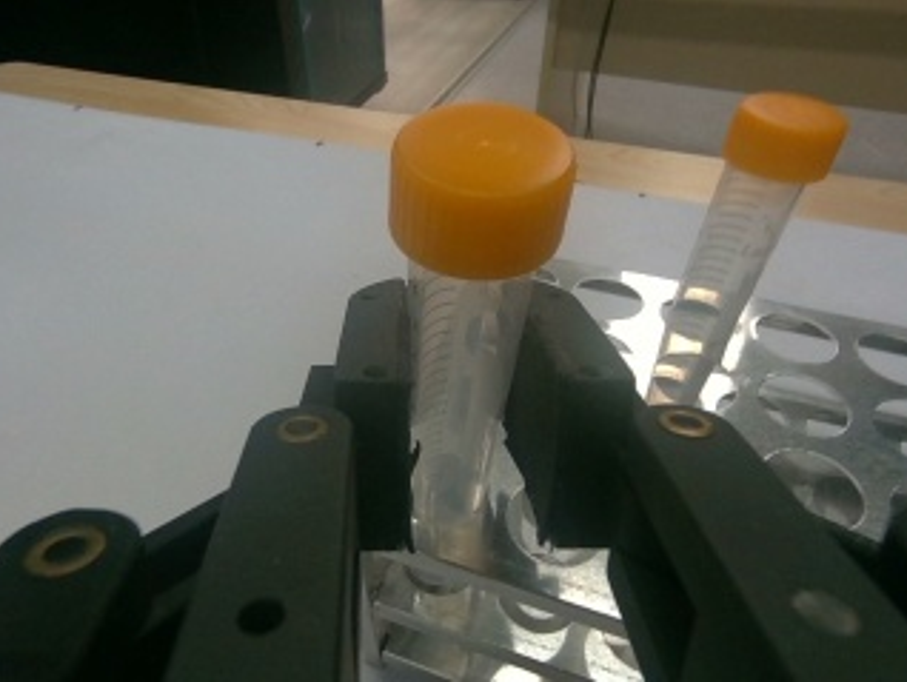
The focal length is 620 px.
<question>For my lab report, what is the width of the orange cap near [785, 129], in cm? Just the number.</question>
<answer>2.0</answer>
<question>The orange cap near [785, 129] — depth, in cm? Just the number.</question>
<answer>11.9</answer>
